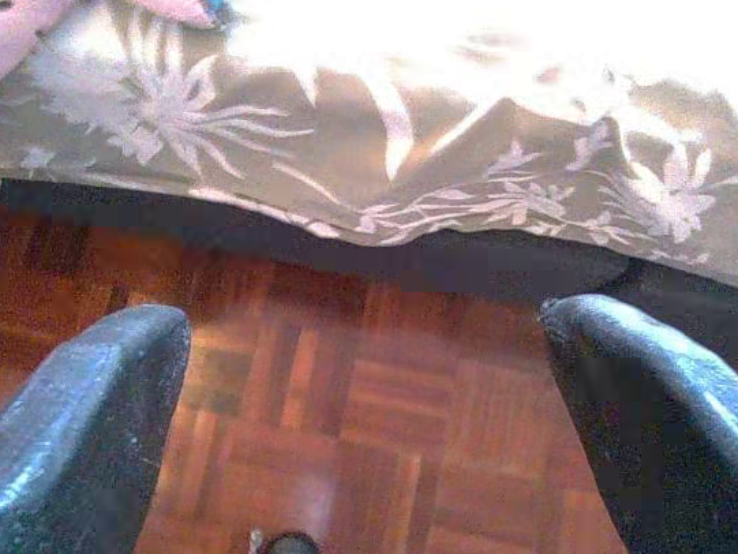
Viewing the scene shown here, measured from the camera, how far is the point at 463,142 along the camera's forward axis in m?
0.368

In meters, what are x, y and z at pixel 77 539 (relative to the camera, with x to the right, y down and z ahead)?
(-0.034, 0.030, 0.061)

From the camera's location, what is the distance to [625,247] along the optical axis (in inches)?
18.52

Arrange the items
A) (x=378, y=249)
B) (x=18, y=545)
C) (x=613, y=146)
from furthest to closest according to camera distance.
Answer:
1. (x=378, y=249)
2. (x=613, y=146)
3. (x=18, y=545)

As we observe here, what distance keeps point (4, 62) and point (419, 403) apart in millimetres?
572

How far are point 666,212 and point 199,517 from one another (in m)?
0.617

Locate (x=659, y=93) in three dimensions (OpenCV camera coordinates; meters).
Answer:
(0.178, -0.113, 0.339)

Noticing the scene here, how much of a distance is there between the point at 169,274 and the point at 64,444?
716 millimetres

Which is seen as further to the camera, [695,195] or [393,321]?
[393,321]

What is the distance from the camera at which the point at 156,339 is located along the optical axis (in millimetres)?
83

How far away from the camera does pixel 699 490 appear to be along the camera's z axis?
0.064 meters

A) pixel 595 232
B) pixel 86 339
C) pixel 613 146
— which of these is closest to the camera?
pixel 86 339

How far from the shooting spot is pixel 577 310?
95mm

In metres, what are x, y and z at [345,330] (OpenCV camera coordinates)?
(-0.033, 0.073, 0.731)

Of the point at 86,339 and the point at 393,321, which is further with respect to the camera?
the point at 393,321

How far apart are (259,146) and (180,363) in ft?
1.081

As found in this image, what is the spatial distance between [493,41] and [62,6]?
25.8cm

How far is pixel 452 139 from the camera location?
366mm

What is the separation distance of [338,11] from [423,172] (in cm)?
12.1

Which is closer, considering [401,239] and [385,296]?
[401,239]

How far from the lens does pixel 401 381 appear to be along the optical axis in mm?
724

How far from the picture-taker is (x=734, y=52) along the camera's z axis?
32.6 cm

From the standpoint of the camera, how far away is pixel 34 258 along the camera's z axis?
28.78 inches
